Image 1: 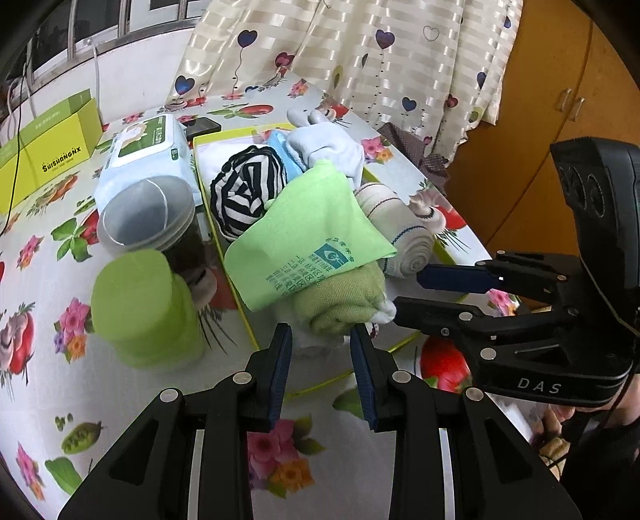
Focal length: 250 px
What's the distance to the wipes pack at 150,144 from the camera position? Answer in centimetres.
The wipes pack at 150,144 sits about 16.0 cm away.
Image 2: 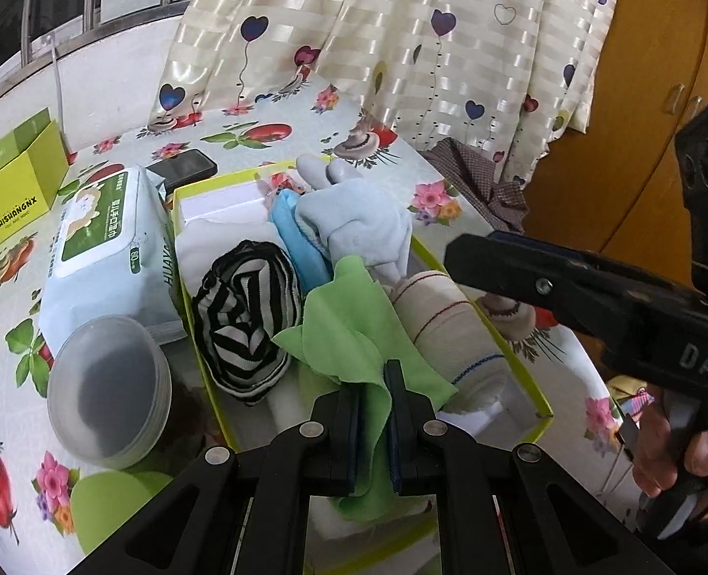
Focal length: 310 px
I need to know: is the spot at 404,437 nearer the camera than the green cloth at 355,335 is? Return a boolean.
True
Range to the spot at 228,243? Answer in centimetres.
It's 14.3 cm away.
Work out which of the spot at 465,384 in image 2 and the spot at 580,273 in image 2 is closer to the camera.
The spot at 580,273 in image 2 is the nearer one.
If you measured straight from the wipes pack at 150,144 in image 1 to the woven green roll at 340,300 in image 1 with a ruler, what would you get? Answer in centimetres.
The distance is about 20.7 cm.
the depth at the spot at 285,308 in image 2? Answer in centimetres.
It's about 13.0 cm away.
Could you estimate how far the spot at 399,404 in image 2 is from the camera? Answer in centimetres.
Estimated at 8.8 cm.
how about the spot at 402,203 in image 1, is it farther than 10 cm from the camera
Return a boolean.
True
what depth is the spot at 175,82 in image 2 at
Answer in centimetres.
About 33.7 cm.
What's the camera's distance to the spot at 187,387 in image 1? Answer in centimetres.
The spot at 187,387 in image 1 sits about 12.0 cm away.
